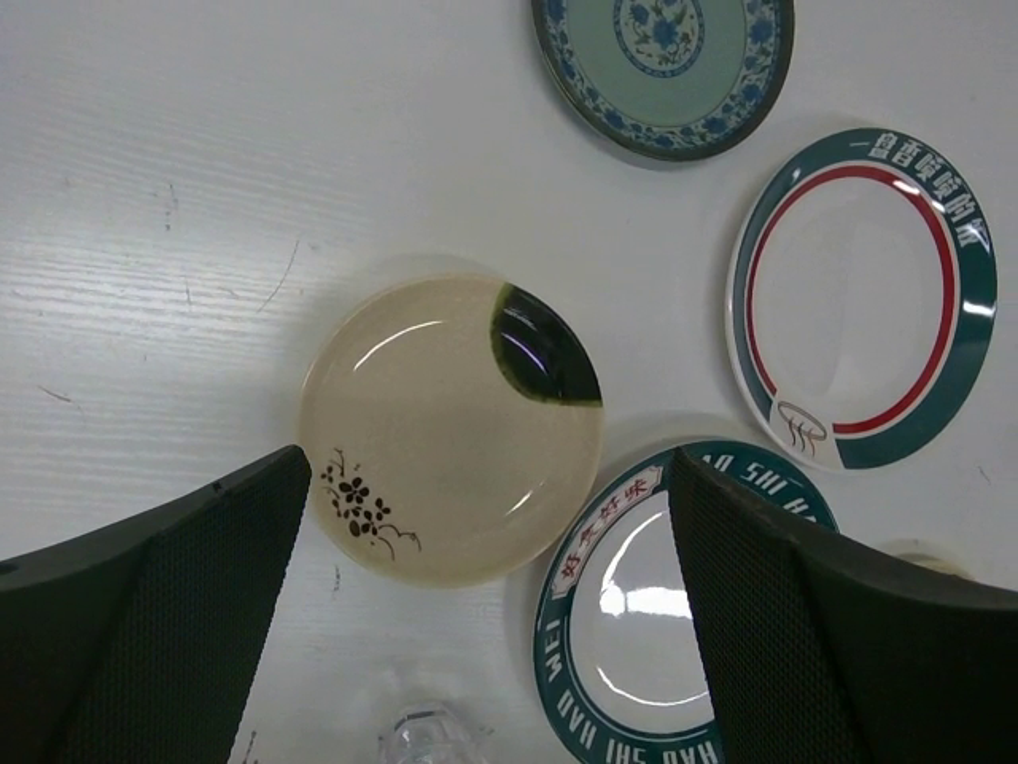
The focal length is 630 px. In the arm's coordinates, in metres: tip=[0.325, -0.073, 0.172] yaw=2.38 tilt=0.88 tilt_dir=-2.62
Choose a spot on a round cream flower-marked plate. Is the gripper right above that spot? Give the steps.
Round cream flower-marked plate: at (450, 406)
Where the gripper would land: (394, 406)
Gap right in the image ≈ 0.028 m
Gap up in the image ≈ -0.001 m
Image right, in the arm's axes = (cos(yaw), sin(yaw)) = (cos(2.38), sin(2.38)) = (-0.724, 0.690)
Image up, in the arm's axes = (-sin(yaw), cos(yaw)) = (-0.690, -0.724)
Move = gap right × image right + gap up × image up = 0.028 × (-0.724, 0.690) + (-0.001) × (-0.690, -0.724) = (-0.020, 0.020) m
New position = tip + move = (0.325, -0.073) + (-0.020, 0.020) = (0.305, -0.053) m
Distance to move = √((-0.020)² + 0.020²) = 0.028 m
Lined up (within 0.02 m)? 0.028 ≥ 0.02, so no
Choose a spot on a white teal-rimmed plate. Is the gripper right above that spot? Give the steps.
White teal-rimmed plate: at (861, 306)
Where the gripper would land: (394, 406)
Gap right in the image ≈ 0.280 m
Gap up in the image ≈ 0.056 m
Image right, in the arm's axes = (cos(yaw), sin(yaw)) = (cos(2.38), sin(2.38)) = (-0.724, 0.690)
Image up, in the arm's axes = (-sin(yaw), cos(yaw)) = (-0.690, -0.724)
Move = gap right × image right + gap up × image up = 0.280 × (-0.724, 0.690) + 0.056 × (-0.690, -0.724) = (-0.241, 0.153) m
New position = tip + move = (0.325, -0.073) + (-0.241, 0.153) = (0.084, 0.080) m
Distance to move = √((-0.241)² + 0.153²) = 0.285 m
Lined up (within 0.02 m)? 0.285 ≥ 0.02, so no
